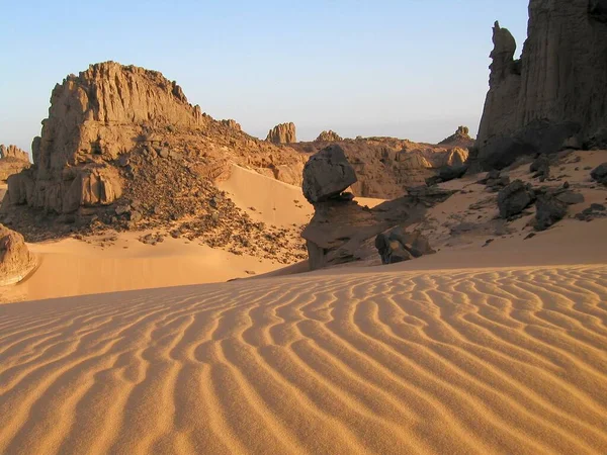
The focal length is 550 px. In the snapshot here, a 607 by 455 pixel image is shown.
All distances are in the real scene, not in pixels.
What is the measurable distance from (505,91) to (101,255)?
16.1 meters

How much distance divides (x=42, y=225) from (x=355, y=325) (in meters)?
26.7

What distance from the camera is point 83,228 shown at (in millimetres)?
24703

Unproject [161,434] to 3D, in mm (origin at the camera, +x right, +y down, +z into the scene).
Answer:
(-536, 781, 2090)

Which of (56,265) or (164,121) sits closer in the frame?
(56,265)

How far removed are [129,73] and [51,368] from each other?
93.2ft

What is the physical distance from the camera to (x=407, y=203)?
52.5 feet

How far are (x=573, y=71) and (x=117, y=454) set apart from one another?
18.9 metres

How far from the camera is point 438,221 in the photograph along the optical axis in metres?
14.1

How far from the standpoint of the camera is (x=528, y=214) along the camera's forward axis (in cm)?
1230

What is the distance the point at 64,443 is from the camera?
2.05 meters

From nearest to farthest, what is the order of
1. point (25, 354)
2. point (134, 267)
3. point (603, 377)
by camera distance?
point (603, 377)
point (25, 354)
point (134, 267)

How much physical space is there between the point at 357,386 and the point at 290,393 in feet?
0.98

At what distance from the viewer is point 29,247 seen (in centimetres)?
1998

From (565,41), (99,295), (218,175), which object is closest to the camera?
(99,295)

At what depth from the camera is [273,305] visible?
15.5ft

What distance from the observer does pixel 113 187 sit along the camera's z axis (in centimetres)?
2602

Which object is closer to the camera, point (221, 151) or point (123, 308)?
point (123, 308)

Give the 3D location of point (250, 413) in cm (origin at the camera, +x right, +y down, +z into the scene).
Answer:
(-21, 75, 223)

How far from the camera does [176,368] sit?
9.34 feet

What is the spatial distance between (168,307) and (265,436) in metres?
3.31

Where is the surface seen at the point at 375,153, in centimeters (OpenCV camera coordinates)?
(495, -509, 3791)

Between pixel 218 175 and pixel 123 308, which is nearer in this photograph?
pixel 123 308
